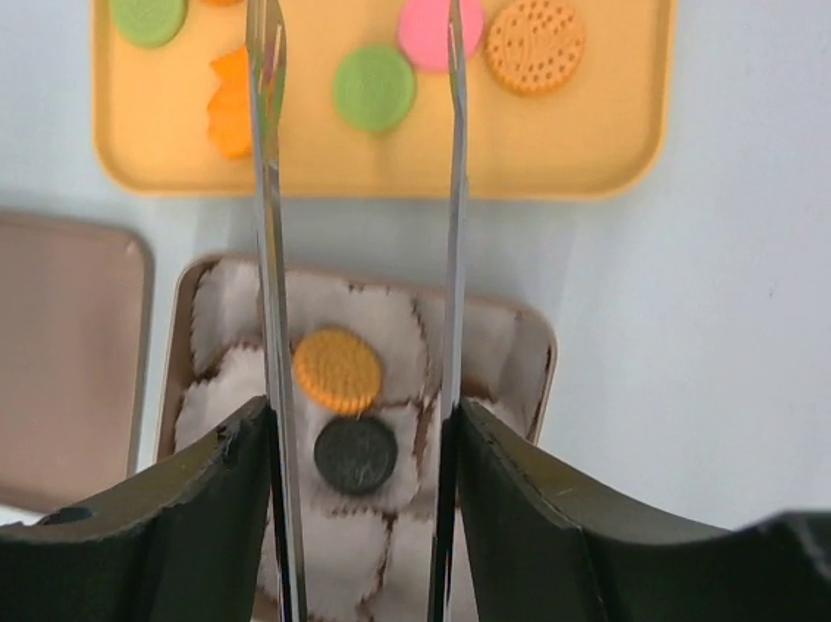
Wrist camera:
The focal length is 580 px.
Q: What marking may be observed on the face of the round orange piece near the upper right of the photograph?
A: Small dark dots or holes
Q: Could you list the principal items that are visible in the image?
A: The image shows a gripper, a yellow-orange tray, colourful round pieces, an irregular orange piece, a container with whitish contents and part of a flat brownish item.
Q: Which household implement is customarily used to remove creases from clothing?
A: An iron
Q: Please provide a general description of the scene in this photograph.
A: The photograph looks down past the two jaws of a gripper onto a pale, plain surface. A yellow-orange tray holding several colourful pieces is at the top, and a brownish container with whitish contents and two round pieces is below it. Part of another brownish item is visible at the left edge.
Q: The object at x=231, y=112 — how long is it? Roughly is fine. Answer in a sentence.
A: Tip to tip, the object at x=231, y=112 measures about 6 centimeters.
